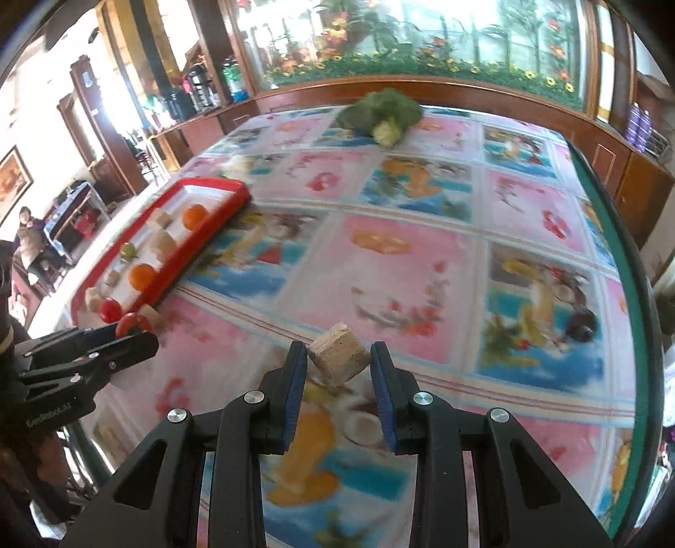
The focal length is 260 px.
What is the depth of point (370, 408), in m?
0.14
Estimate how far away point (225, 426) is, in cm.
6.2
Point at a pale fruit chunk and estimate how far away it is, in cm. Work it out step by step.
Position in the image: (338, 354)
Opposite edges: (322, 333), (355, 375)
Span in the image = √((355 - 322)² + (375 - 333)²) = 53 px
Real span ≈ 2.4 cm
Distance = focal length × real span / span in the image = 260 × 2.4 / 53 = 11.8 cm
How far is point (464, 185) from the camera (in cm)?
26.2
